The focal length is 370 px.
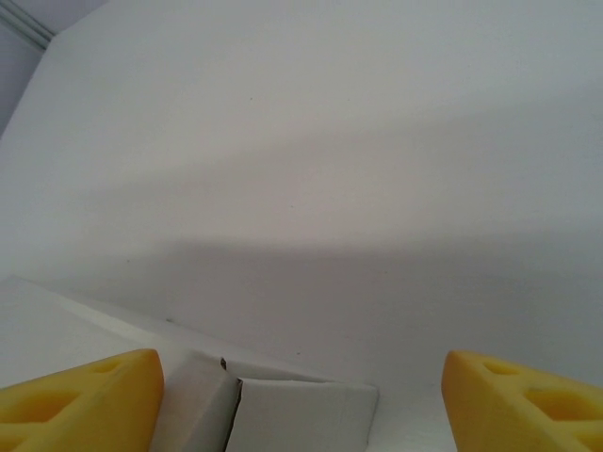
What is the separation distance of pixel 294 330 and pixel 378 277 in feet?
0.17

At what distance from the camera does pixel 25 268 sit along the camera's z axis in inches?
15.03

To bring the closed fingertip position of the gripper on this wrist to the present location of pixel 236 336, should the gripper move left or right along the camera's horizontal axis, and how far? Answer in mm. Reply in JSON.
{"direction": "left", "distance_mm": 40}

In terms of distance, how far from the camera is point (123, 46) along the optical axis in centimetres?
47.9

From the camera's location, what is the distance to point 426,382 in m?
0.15

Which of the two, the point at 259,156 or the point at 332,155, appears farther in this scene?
the point at 259,156

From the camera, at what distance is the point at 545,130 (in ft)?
0.56

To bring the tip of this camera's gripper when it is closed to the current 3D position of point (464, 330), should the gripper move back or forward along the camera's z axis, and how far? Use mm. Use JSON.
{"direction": "forward", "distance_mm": 62}

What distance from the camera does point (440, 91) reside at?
0.676 feet

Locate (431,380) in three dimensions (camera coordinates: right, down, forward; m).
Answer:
(0.054, 0.066, 0.155)

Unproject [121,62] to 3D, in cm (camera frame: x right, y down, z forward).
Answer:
(-23.2, -20.7, 46.4)

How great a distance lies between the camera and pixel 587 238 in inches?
5.73

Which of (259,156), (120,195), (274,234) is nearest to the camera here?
(274,234)

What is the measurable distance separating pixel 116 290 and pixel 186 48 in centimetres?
25.8

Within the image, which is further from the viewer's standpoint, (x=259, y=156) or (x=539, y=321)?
(x=259, y=156)

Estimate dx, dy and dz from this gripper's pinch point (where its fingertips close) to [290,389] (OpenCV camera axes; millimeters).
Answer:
(-5, 12, 13)

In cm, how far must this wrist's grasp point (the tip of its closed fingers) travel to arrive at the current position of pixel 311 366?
9.7

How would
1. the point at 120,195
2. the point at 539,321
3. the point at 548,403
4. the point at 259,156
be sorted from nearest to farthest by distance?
the point at 548,403
the point at 539,321
the point at 259,156
the point at 120,195

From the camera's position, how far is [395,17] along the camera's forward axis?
0.808 ft

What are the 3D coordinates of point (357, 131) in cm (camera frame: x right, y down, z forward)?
(3.3, -5.8, 22.6)

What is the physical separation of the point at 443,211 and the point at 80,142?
0.43 m

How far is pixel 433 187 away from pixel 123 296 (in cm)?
23.7

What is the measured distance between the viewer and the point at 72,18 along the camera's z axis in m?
0.67

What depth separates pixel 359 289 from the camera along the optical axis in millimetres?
187

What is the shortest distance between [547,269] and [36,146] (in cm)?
60.3

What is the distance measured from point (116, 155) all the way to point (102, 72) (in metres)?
0.18

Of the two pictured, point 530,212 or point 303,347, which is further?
point 303,347
